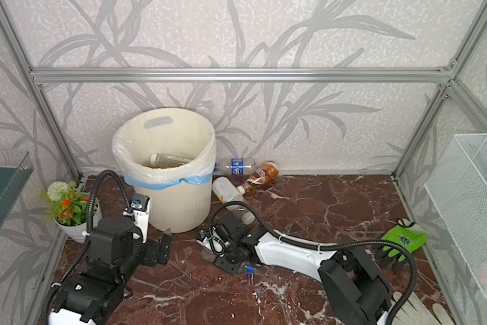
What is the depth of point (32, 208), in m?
1.015
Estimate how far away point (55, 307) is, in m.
0.494
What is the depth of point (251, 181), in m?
1.170
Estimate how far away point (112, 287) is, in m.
0.536
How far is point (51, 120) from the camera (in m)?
1.063
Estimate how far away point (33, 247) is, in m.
1.008
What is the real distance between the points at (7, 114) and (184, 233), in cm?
58.7
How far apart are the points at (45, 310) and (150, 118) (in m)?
0.653
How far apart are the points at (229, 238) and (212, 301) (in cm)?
24.2
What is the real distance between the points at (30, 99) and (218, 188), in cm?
62.5
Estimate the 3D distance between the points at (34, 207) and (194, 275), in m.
0.526
